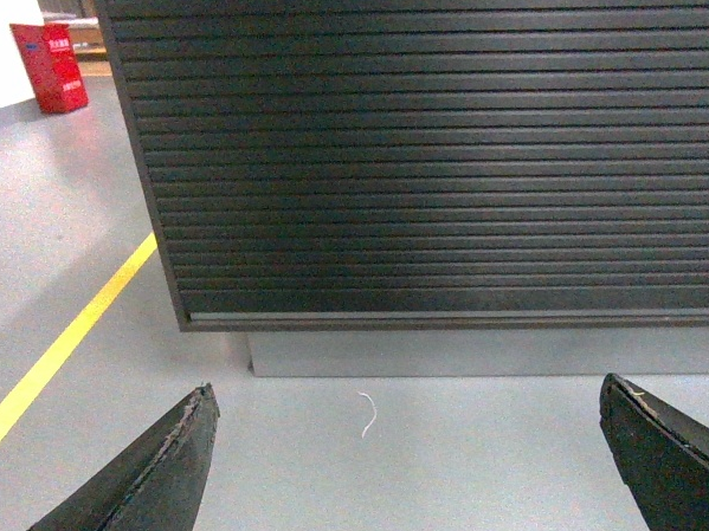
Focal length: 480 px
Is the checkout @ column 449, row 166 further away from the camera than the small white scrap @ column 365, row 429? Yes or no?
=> no
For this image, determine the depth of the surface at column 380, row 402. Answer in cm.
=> ~90.4 cm
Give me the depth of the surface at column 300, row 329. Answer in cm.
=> ~83.4 cm
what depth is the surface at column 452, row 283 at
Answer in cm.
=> ~73.8 cm
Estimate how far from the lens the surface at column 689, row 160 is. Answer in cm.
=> ~62.9 cm
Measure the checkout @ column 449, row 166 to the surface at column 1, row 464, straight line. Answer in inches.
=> ~33.9 in
